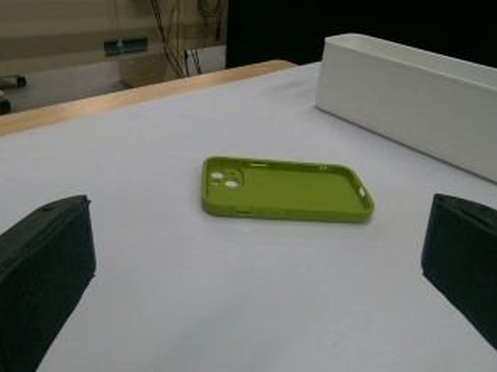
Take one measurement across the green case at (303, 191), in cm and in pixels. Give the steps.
Real size ≈ 15.4 cm
Edge pixels: (203, 185), (369, 195)
Size in the image = √((369 − 203)² + (195 − 185)²) = 166 px
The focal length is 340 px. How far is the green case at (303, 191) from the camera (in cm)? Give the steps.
Depth = focal length × real size ÷ size in the image = 340 × 15.4 ÷ 166 = 31.5 cm
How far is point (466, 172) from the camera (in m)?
0.38
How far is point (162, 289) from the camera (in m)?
0.22
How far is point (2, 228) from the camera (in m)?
0.25
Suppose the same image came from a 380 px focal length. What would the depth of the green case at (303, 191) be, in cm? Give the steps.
Depth = focal length × real size ÷ size in the image = 380 × 15.4 ÷ 166 = 35.3 cm
